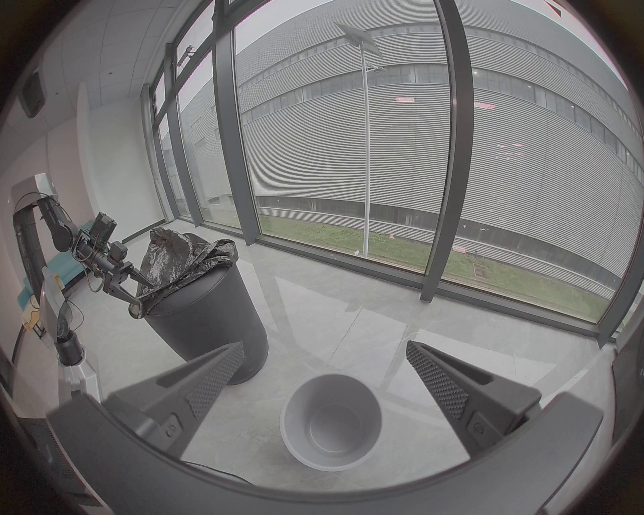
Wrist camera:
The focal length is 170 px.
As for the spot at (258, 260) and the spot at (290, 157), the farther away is the spot at (258, 260).
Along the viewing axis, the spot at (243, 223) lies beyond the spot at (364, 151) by 25.4 in.
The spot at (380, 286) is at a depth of 38.6 in.
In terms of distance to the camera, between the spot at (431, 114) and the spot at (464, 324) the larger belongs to the spot at (464, 324).
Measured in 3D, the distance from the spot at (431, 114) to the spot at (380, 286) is 36.1 in.
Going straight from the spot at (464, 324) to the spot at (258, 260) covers 54.5 in.
